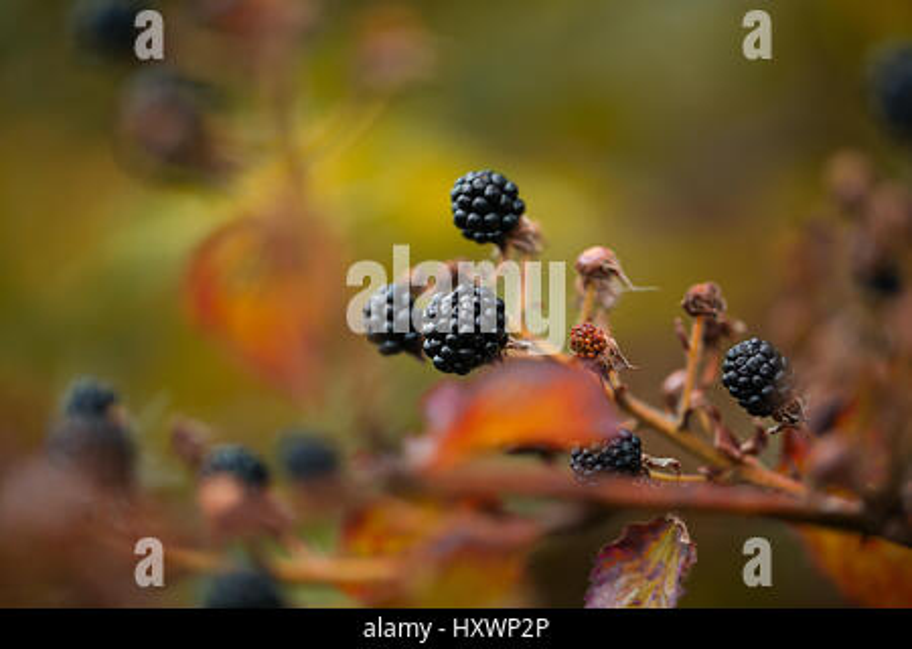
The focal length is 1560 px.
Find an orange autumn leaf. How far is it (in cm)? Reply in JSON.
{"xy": [513, 412], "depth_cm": 27.6}
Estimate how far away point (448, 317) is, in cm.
29.9
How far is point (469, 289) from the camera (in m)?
0.303
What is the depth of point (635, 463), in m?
0.299
